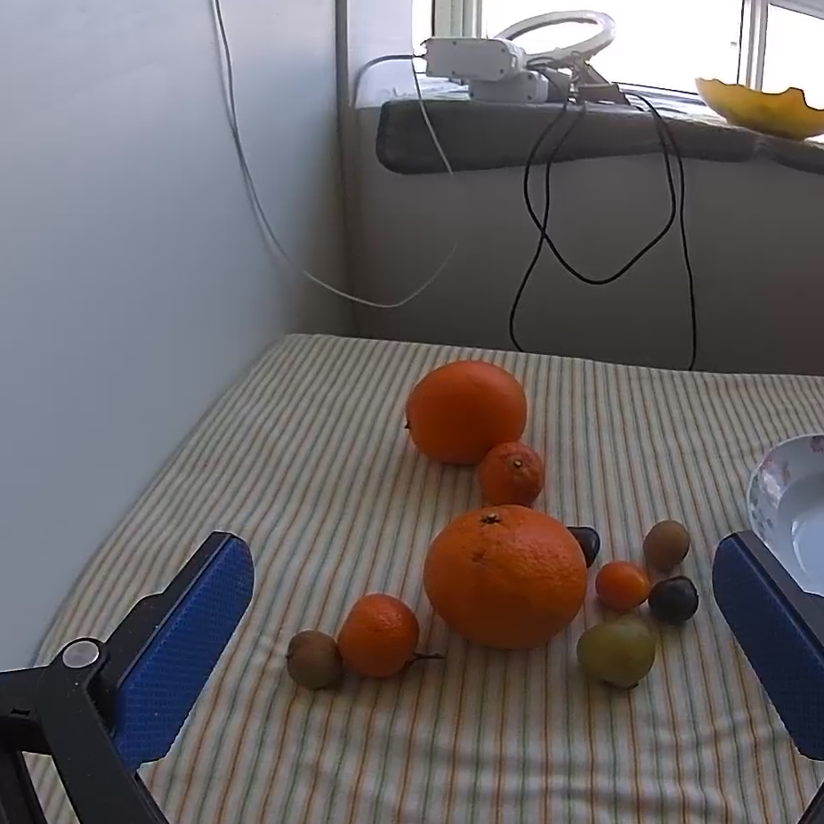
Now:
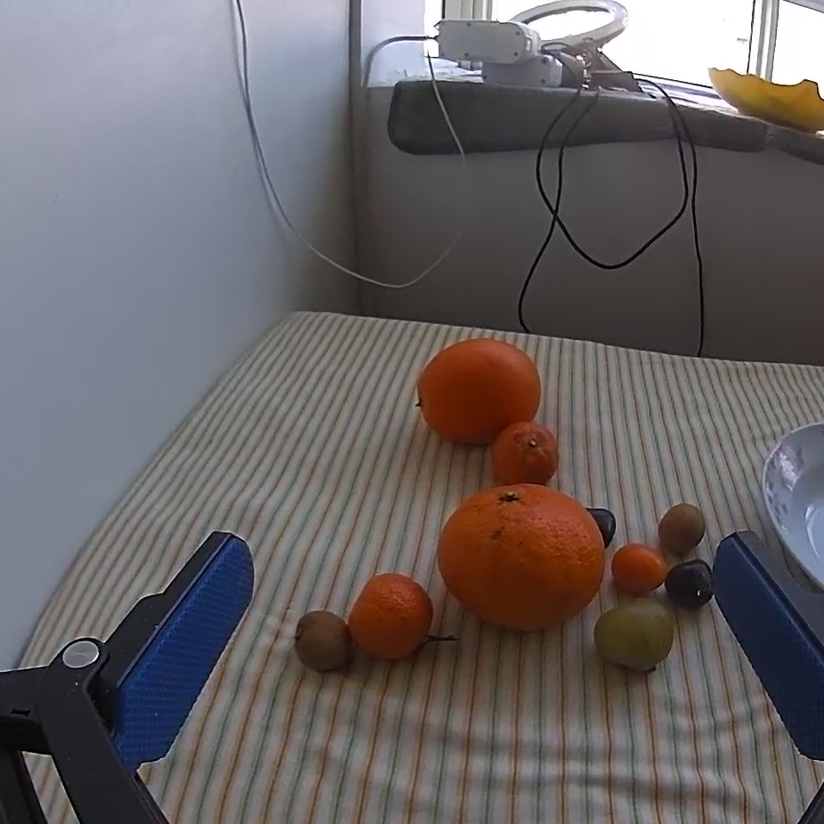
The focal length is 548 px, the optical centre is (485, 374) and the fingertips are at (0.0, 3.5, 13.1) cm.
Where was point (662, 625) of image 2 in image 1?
[644, 642]
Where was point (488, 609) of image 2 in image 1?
[472, 629]
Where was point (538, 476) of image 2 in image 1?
[524, 496]
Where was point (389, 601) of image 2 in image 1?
[376, 621]
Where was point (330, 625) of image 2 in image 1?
[320, 644]
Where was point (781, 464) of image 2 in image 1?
[765, 480]
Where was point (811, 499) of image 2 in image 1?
[798, 513]
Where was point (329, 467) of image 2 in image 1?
[321, 489]
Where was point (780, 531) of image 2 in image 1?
[767, 545]
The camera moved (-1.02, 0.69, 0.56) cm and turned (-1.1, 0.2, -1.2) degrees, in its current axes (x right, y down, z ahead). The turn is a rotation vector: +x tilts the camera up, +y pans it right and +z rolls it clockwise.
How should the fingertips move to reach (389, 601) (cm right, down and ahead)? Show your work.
Same point in image 1: (376, 621)
Lens distortion: too large to triangulate
Depth by eye ≈ 22.0 cm
Right of the camera ≈ -4.1 cm
Down from the camera ≈ 9.8 cm
From the fingertips = (right, down, depth) − fingertips = (-4.1, 9.8, 22.0) − (0.0, 3.5, 13.1) = (-4.1, 6.3, 8.9) cm
Between the fingers? no
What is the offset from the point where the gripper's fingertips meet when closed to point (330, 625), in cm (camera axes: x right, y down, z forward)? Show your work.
Same point in image 1: (320, 644)
Lens distortion: too large to triangulate
Depth by eye ≈ 22.0 cm
Right of the camera ≈ -6.9 cm
Down from the camera ≈ 11.2 cm
From the fingertips = (right, down, depth) − fingertips = (-6.9, 11.2, 22.0) − (0.0, 3.5, 13.1) = (-6.9, 7.7, 8.9) cm
Between the fingers? no
